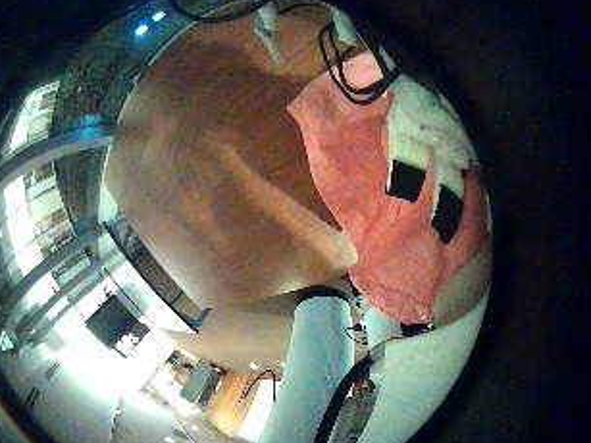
Operator: What's the camera's distance to the spot at x=270, y=210? No need to be exact. Say it as you would aloud.
Robot: Nine inches.
Operator: So is the spot at x=268, y=116 further from the camera than 10 inches, would you say?
Robot: No.
Operator: What depth would a depth sensor at the camera report for the spot at x=201, y=245? No need to be exact. Say it as you would aloud.
Robot: Eleven inches.
Operator: Which object lies further away from the lens, the spot at x=116, y=264 or the spot at x=168, y=216?
Robot: The spot at x=116, y=264.
